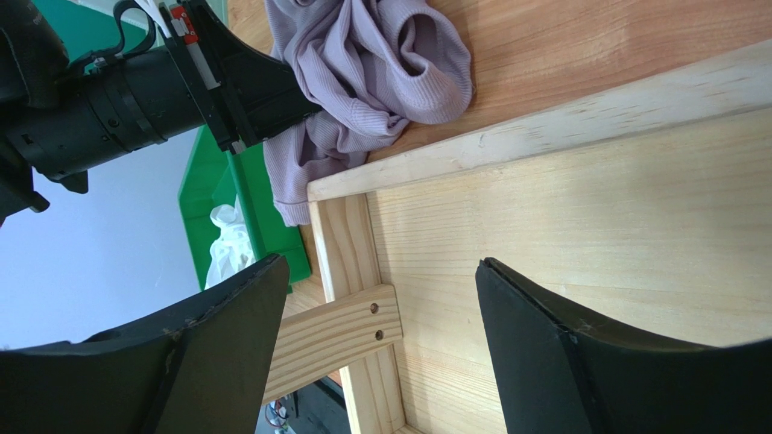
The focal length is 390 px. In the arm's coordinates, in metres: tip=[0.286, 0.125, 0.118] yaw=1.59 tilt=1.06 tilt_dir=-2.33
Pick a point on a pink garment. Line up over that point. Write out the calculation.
Pink garment: at (376, 56)
Going straight down, the gripper lands at: (529, 220)
Offset right in the picture ≈ -0.089 m
Offset up in the picture ≈ 0.094 m
Picture right, in the arm's axes = (cos(yaw), sin(yaw)) = (cos(1.59), sin(1.59)) = (-0.019, 1.000)
Picture up, in the arm's axes = (-sin(yaw), cos(yaw)) = (-1.000, -0.019)
Move = offset right * picture right + offset up * picture up = -0.089 * (-0.019, 1.000) + 0.094 * (-1.000, -0.019) = (-0.092, -0.091) m
New position = tip + move = (0.286, 0.125) + (-0.092, -0.091) = (0.194, 0.034) m
Length of the move = sqrt((-0.092)^2 + (-0.091)^2) = 0.129 m
Lined up to begin with (within 0.02 m)? 0.129 >= 0.02, so no
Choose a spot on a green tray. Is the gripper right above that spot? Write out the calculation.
Green tray: at (234, 167)
Going straight down, the gripper lands at: (529, 220)
Offset right in the picture ≈ -0.323 m
Offset up in the picture ≈ 0.009 m
Picture right, in the arm's axes = (cos(yaw), sin(yaw)) = (cos(1.59), sin(1.59)) = (-0.019, 1.000)
Picture up, in the arm's axes = (-sin(yaw), cos(yaw)) = (-1.000, -0.019)
Move = offset right * picture right + offset up * picture up = -0.323 * (-0.019, 1.000) + 0.009 * (-1.000, -0.019) = (-0.003, -0.323) m
New position = tip + move = (0.286, 0.125) + (-0.003, -0.323) = (0.283, -0.198) m
Length of the move = sqrt((-0.003)^2 + (-0.323)^2) = 0.323 m
Lined up (within 0.02 m)? 0.323 >= 0.02, so no
